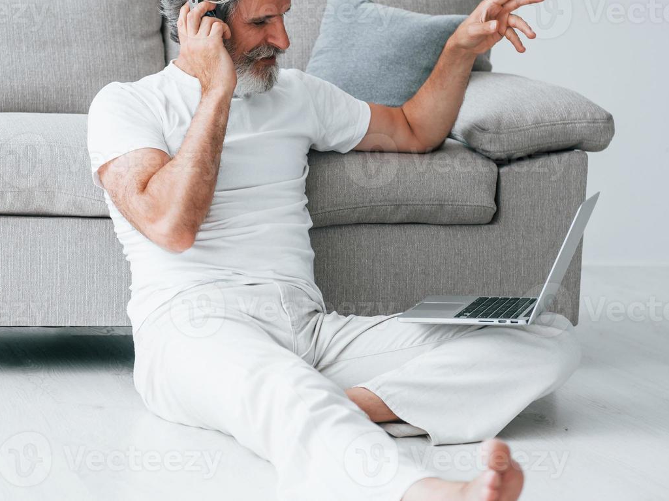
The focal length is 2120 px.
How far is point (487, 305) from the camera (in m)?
3.254
